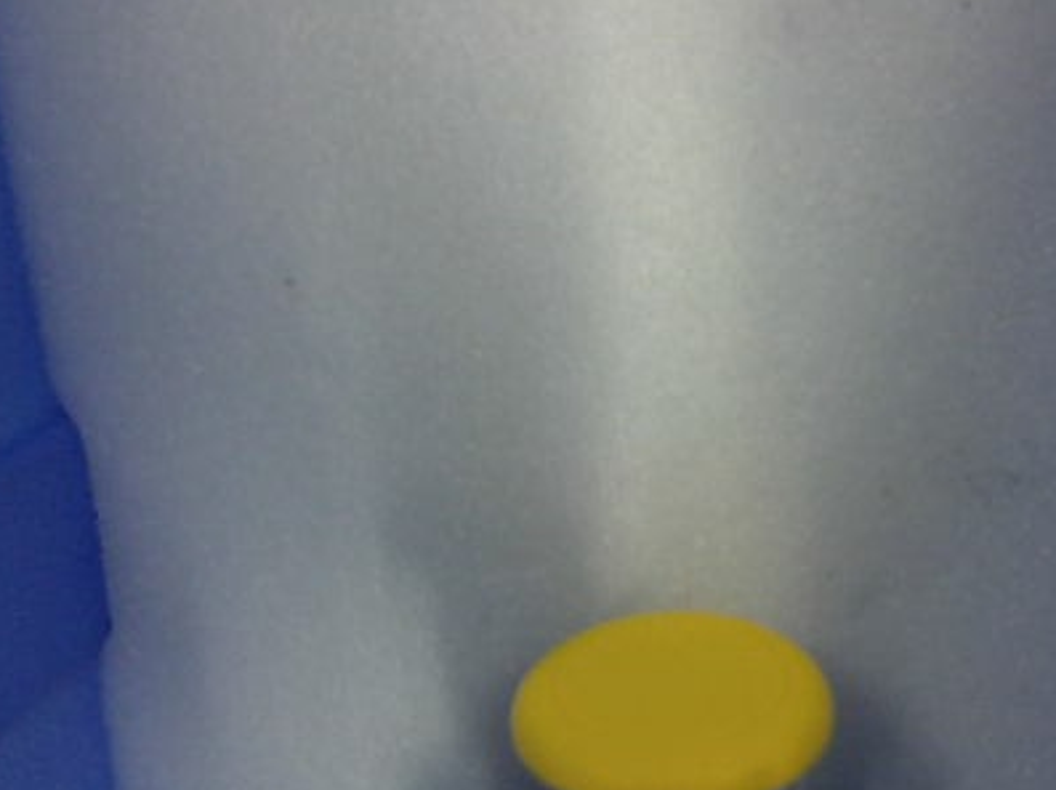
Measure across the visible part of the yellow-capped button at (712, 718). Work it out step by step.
True span ~ 3.9 cm
Endpoints: (512, 718), (831, 718)
Span in the image = 831 - 512 = 319 px
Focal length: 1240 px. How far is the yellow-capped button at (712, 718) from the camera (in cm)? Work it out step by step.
Depth = focal length * true span / span in the image = 1240 * 3.9 / 319 = 15.2 cm
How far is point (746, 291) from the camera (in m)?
0.153
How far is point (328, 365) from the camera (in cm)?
16.0
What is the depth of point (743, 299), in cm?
15.3
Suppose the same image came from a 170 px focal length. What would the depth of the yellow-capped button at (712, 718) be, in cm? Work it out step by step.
Depth = focal length * true span / span in the image = 170 * 3.9 / 319 = 2.1 cm
